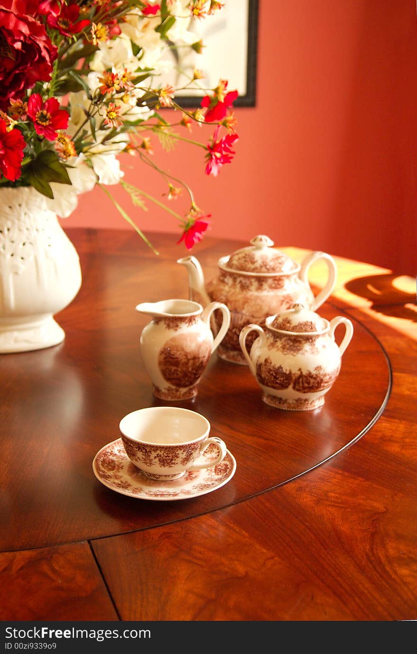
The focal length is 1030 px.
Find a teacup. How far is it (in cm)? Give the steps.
Location: (168, 441)
Opposite edges: (121, 431), (225, 450)
Size in pixels = √((225 - 121)² + (450 - 431)²) = 106 px
Real size ≈ 11.1 cm
Distance from the camera = focal length · real size / size in pixels = 1030 · 11.1 / 106 = 107.9 cm
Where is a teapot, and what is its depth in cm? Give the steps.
Location: (257, 287)
Opposite edges: (190, 299), (335, 266)
Size in pixels = √((335 - 190)² + (299 - 266)²) = 149 px
Real size ≈ 20.2 cm
Distance from the camera = focal length · real size / size in pixels = 1030 · 20.2 / 149 = 139.6 cm
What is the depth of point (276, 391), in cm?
123.7
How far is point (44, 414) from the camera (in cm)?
121.8
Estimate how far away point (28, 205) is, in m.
1.373
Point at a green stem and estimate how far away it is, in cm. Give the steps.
Location: (129, 219)
Opposite edges: (99, 184), (158, 253)
Size in pixels = √((158 - 99)² + (253 - 184)²) = 91 px
Real size ≈ 11.7 cm
Distance from the camera = focal length · real size / size in pixels = 1030 · 11.7 / 91 = 132.4 cm
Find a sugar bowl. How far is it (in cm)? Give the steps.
Location: (295, 357)
Opposite edges: (264, 400), (337, 317)
Size in pixels = √((337 - 264)² + (400 - 317)²) = 111 px
Real size ≈ 13.4 cm
Distance from the camera = focal length · real size / size in pixels = 1030 · 13.4 / 111 = 124.3 cm
